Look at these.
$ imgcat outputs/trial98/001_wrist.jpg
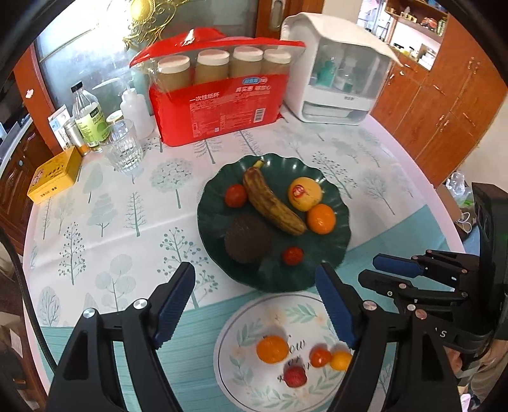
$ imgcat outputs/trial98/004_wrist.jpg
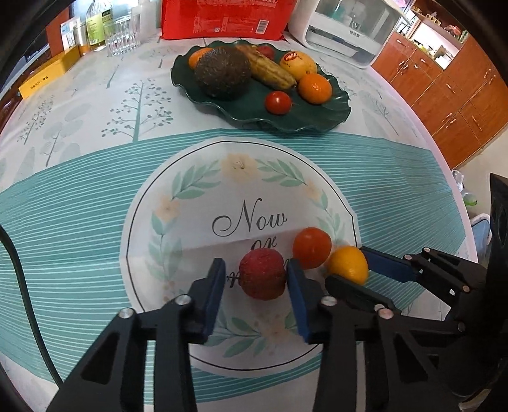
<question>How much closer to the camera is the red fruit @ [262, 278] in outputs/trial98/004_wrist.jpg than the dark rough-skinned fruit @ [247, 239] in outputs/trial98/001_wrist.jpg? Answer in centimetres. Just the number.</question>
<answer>12.5</answer>
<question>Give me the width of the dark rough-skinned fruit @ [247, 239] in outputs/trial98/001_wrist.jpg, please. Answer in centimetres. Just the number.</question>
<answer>5.9</answer>
